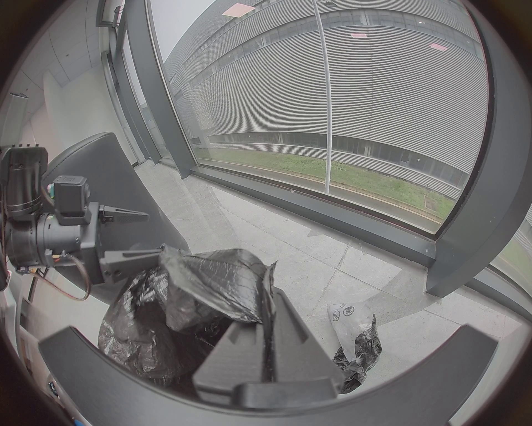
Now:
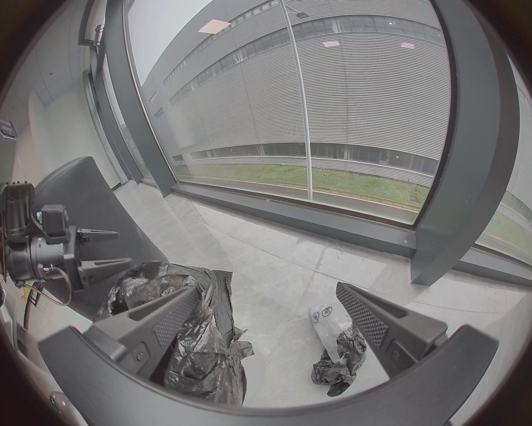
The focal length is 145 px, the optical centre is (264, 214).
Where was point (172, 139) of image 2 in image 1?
[193, 120]
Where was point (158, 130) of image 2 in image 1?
[180, 111]
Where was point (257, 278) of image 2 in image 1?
[278, 270]
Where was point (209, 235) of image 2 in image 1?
[229, 221]
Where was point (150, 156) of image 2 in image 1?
[170, 137]
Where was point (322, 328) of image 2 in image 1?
[342, 327]
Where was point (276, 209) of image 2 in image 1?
[301, 201]
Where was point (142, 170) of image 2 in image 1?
[161, 150]
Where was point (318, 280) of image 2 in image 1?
[339, 278]
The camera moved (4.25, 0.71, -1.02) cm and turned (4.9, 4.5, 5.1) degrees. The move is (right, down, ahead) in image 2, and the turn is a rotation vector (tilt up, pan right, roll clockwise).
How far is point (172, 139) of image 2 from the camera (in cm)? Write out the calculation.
Same point in image 1: (193, 120)
Lens distortion: too large to triangulate
Depth ≈ 72.1 cm
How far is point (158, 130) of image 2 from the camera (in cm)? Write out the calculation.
Same point in image 1: (180, 111)
Lens distortion: too large to triangulate
Depth ≈ 74.3 cm
